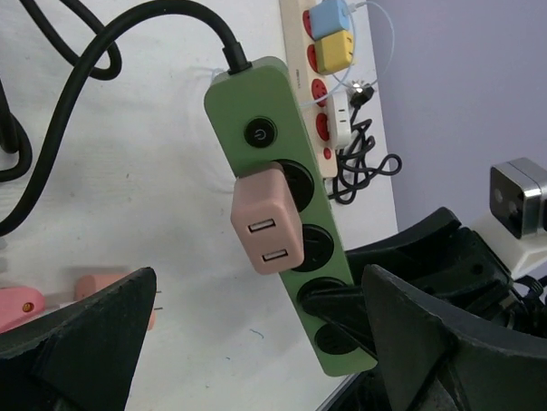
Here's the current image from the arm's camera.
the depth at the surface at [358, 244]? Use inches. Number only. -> 22.4
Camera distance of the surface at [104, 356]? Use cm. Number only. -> 10.2
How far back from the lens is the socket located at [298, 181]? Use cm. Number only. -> 19.8
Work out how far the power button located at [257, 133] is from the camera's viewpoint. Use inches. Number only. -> 7.2
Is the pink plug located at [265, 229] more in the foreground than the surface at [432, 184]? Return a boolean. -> True
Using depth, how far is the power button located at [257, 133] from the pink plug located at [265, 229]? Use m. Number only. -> 0.053
